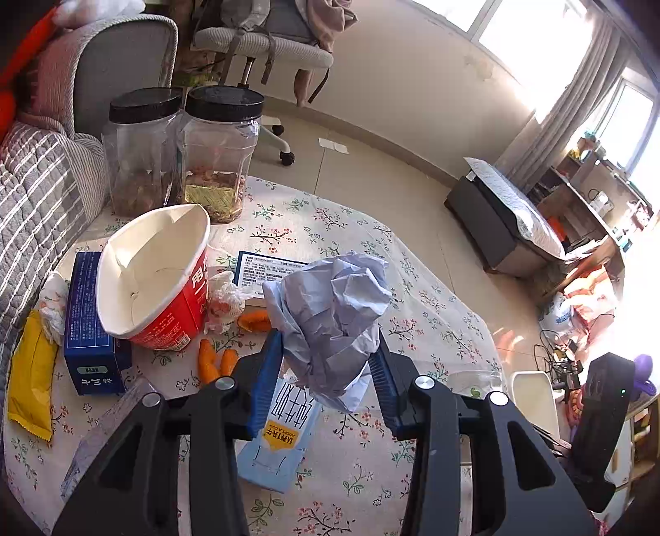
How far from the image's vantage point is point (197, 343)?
0.693ft

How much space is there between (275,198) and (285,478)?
0.363m

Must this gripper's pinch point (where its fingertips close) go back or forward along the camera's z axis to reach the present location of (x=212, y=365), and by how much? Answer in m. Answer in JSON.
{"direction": "forward", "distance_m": 0.064}

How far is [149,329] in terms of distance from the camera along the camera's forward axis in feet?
0.454

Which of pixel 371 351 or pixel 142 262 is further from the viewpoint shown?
pixel 142 262

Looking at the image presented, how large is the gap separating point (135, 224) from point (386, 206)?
3.358 feet

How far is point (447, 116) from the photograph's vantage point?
51.28 inches

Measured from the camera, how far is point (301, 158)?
3.474 ft

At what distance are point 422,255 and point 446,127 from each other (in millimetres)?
1099

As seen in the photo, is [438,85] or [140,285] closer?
[140,285]

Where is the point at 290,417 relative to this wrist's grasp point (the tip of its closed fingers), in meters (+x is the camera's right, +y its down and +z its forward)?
(-0.027, 0.078, 0.043)

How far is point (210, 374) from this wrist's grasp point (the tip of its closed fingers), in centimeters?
12.1

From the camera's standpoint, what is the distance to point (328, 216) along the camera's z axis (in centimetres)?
39.9

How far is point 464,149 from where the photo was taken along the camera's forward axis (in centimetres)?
145.7

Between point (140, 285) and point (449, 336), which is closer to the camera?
point (140, 285)

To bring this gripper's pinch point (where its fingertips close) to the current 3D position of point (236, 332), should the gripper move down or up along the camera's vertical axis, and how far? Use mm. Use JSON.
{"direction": "down", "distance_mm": 23}

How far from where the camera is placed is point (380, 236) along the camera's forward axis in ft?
1.383

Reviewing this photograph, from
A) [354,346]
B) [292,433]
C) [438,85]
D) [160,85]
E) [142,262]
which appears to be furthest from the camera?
[438,85]

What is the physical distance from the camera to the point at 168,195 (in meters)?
0.275

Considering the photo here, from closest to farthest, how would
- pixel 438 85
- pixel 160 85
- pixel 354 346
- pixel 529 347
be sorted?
pixel 354 346 → pixel 160 85 → pixel 529 347 → pixel 438 85

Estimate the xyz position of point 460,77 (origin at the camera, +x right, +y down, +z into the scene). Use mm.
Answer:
(851, -1234, 1073)

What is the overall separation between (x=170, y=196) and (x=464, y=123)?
178.7 cm

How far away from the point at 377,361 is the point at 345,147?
4.774 feet

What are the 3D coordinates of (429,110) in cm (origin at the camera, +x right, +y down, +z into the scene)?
(67.2, -105.1, 129.9)

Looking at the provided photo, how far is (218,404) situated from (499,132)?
2033mm

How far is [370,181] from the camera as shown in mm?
1154

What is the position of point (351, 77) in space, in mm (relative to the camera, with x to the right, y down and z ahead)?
(161, -1190, 1207)
